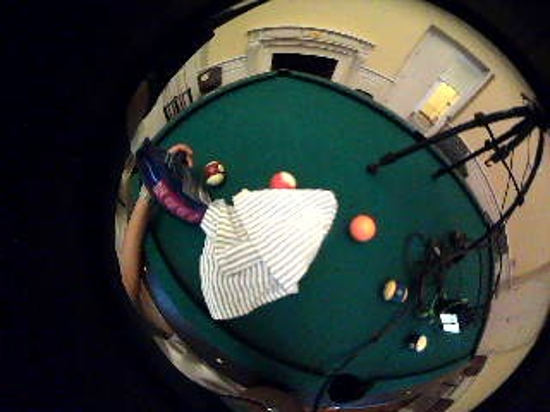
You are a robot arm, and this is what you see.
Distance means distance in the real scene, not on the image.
The estimated distance from the point at [260, 112] to the point at [396, 186] is 0.624 m.
The camera is separated from the point at [403, 263] by 0.295 m.
Looking at the point at [260, 112] and the point at [411, 244], the camera sits closer to the point at [411, 244].
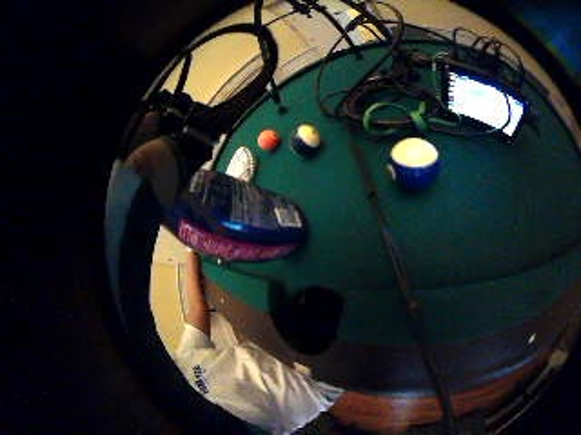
The estimated distance from the point at [400, 327] to the point at [275, 191] is 0.317 m.
The camera is separated from the point at [204, 231] by 0.094 m.
Looking at the point at [296, 251] and the point at [291, 160], the camera sits closer to the point at [296, 251].
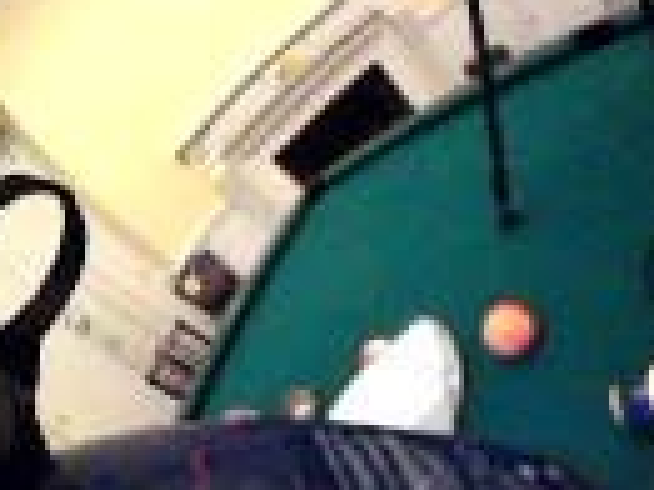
The estimated distance from the point at [331, 187] to the point at [172, 52] is 2.068 m.
The camera is separated from the point at [351, 327] by 0.699 m.
Looking at the point at [331, 187] and the point at [172, 52], the camera sits closer to the point at [331, 187].
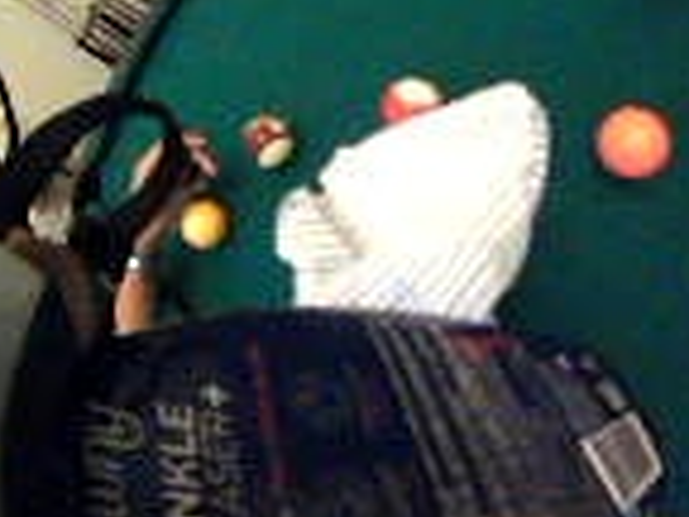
The estimated distance from the point at [610, 131] to the point at [217, 260] is 0.482 m.
The camera is separated from the point at [241, 7] by 0.574 m.
Looking at the point at [610, 131] and the point at [428, 74], the camera sits closer to the point at [610, 131].
